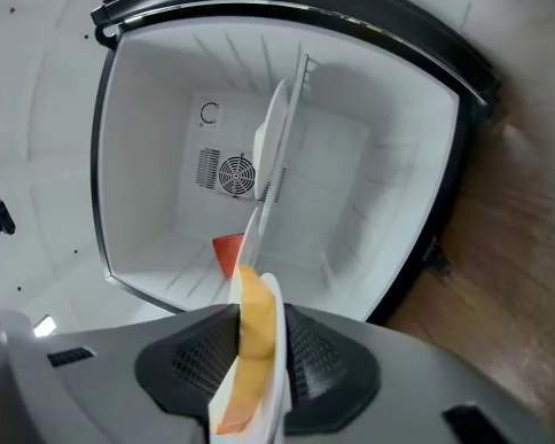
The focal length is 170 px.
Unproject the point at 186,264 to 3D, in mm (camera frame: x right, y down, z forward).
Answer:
(-184, 87, 318)

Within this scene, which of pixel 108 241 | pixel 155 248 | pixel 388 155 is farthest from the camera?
pixel 155 248

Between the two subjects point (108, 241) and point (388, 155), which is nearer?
point (108, 241)

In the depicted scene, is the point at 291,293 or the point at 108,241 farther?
the point at 291,293

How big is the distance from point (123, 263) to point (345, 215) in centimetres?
45.5

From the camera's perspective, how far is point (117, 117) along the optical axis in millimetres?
163

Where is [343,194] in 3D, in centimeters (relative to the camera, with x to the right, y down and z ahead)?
(14.2, -5.9, 36.3)

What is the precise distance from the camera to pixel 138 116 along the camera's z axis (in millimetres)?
201

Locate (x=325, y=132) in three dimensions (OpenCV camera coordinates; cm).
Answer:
(9.8, -18.0, 32.5)

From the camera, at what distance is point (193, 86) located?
0.902 ft

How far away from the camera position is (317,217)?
383 mm

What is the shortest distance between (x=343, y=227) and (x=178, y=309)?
35.5 cm

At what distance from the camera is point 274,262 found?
1.323 ft

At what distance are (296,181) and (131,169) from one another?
31.1cm

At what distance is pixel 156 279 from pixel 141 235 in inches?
3.87

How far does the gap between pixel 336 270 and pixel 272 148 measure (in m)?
0.282

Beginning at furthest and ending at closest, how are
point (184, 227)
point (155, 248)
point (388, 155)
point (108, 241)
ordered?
point (184, 227)
point (155, 248)
point (388, 155)
point (108, 241)

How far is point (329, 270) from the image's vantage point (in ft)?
1.248

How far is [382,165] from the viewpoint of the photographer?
27.2cm

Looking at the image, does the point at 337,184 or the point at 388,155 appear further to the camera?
the point at 337,184

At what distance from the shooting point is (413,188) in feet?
0.646

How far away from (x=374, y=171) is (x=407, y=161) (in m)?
0.085

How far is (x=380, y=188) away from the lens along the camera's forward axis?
0.271 m
